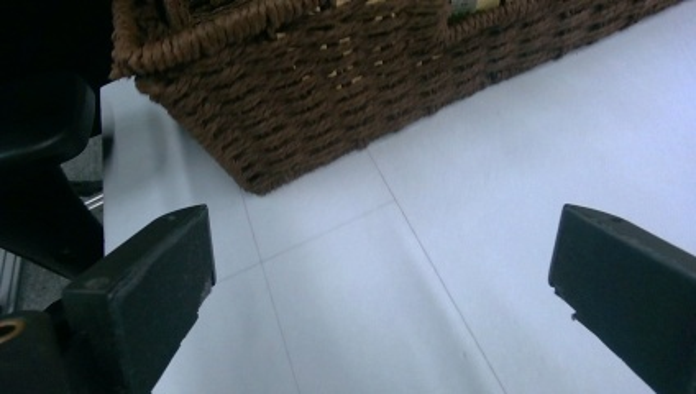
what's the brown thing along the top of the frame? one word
Basket

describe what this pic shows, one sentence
Two dark gripper jaws are open over a white surface marked with thin lines, with a brown woven basket at the top and part of what looks like a black chair at the left.

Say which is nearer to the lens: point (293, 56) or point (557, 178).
Point (293, 56).

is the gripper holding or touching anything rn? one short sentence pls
No, the gripper is open with nothing between its jaws.

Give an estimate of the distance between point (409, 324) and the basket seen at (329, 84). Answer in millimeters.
136 mm.

